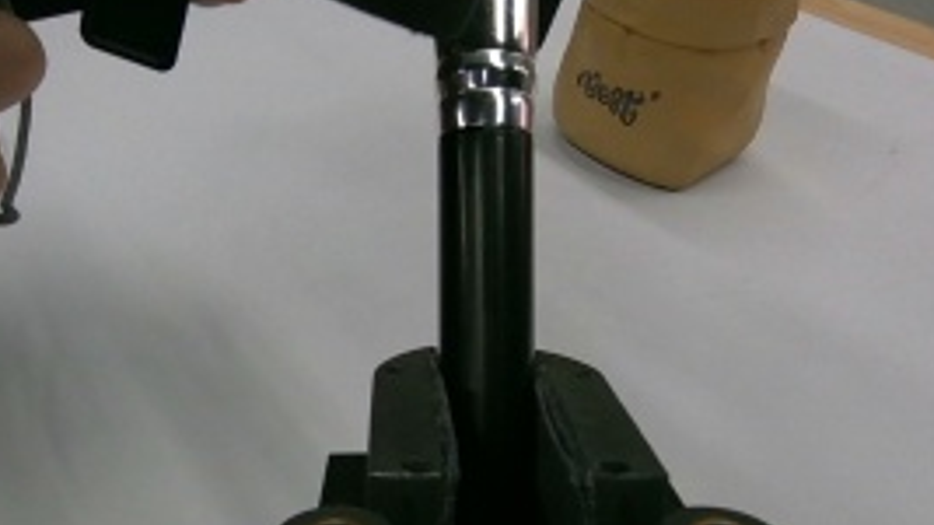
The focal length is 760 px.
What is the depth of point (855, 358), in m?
0.241
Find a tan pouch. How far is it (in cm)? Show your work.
Position in the image: (683, 61)
Opposite edges: (575, 24), (766, 80)
Apparent size = sqrt((766 - 575)**2 + (80 - 24)**2) = 199 px
Real size ~ 7.5 cm
Depth = focal length * real size / apparent size = 760 * 7.5 / 199 = 28.6 cm
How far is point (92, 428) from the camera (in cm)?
22.3
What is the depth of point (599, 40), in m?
0.289
